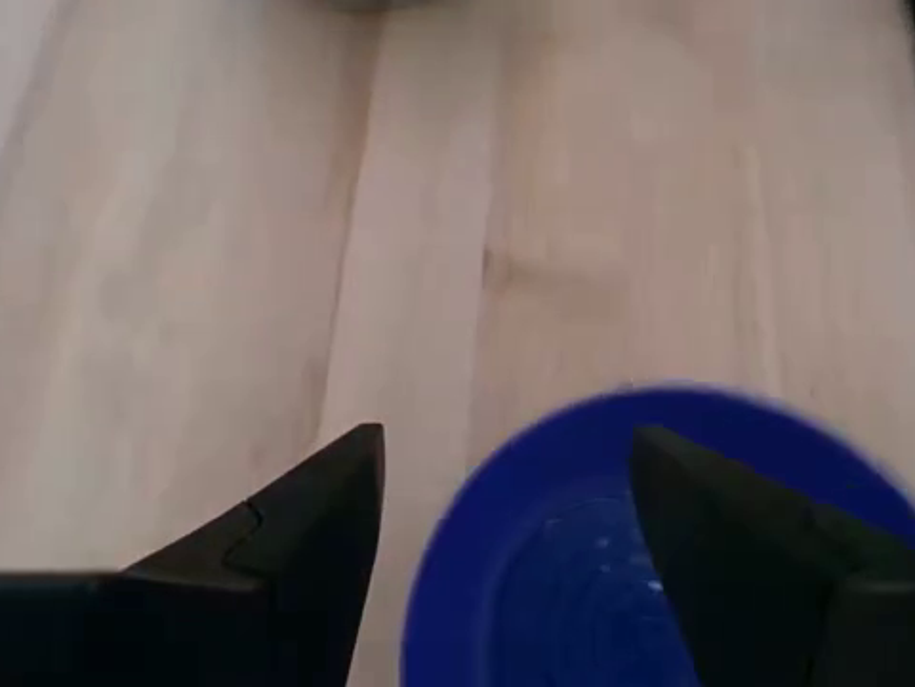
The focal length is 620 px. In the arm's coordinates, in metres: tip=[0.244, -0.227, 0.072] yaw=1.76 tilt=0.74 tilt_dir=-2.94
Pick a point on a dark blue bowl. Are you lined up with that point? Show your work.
Dark blue bowl: pixel (574, 582)
Where the gripper would land if lowered straight down: (498, 499)
Error right in the picture ≈ 0.022 m
Error up in the picture ≈ -0.018 m
Picture right, in the arm's axes = (cos(yaw), sin(yaw)) = (cos(1.76), sin(1.76)) = (-0.188, 0.982)
Picture up, in the arm's axes = (-sin(yaw), cos(yaw)) = (-0.982, -0.188)
Move = error right × picture right + error up × picture up = 0.022 × (-0.188, 0.982) + (-0.018) × (-0.982, -0.188) = (0.014, 0.025) m
New position = tip + move = (0.244, -0.227) + (0.014, 0.025) = (0.258, -0.202) m
Length of the move = √(0.014² + 0.025²) = 0.029 m
Lined up (within 0.02 m)? 0.029 ≥ 0.02, so no
